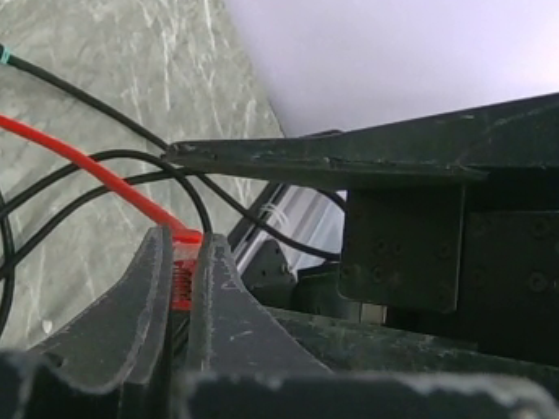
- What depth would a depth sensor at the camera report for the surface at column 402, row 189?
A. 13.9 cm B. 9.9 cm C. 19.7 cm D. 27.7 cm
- C
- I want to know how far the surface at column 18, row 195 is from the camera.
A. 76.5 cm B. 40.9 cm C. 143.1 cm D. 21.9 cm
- B
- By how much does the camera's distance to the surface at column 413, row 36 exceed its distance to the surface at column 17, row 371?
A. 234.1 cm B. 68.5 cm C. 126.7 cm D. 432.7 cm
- B
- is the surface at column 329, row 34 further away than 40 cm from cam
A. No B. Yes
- B
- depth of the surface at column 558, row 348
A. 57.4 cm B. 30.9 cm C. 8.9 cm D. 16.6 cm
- D
